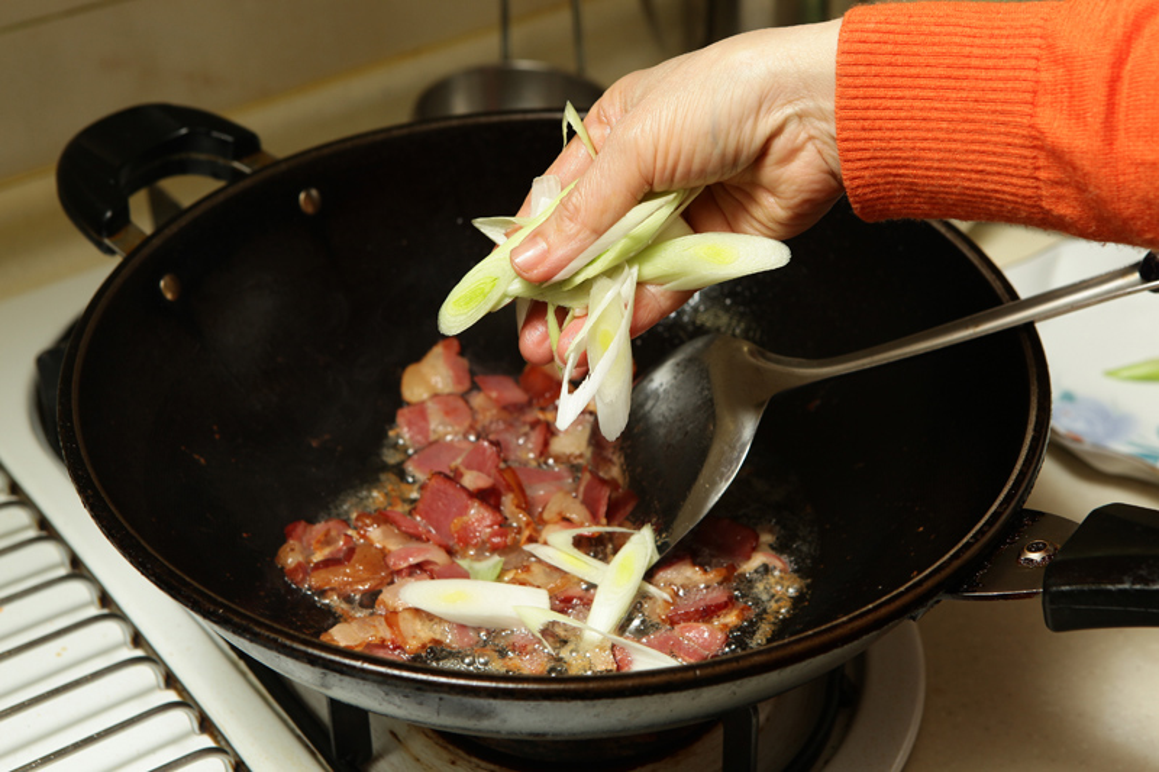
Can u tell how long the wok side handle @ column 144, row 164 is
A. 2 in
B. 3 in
B
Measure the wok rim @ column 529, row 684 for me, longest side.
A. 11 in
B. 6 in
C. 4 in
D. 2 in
A
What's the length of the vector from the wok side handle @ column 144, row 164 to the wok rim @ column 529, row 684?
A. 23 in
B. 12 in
B
